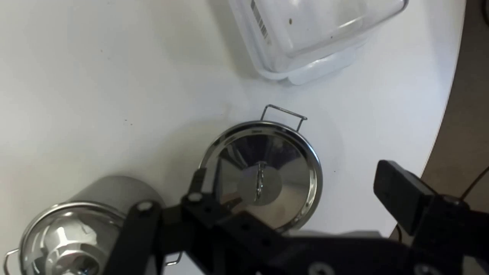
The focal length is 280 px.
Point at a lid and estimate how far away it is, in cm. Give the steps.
Position in the image: (269, 176)
Edge pixels: (209, 148), (320, 194)
Span in the image = sqrt((320 - 209)^2 + (194 - 148)^2) = 120 px
True span: about 9.3 cm
Distance = focal length * true span / span in the image = 280 * 9.3 / 120 = 21.7 cm
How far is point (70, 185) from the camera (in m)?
0.261
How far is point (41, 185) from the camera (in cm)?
26.0
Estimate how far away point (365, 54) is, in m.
0.243
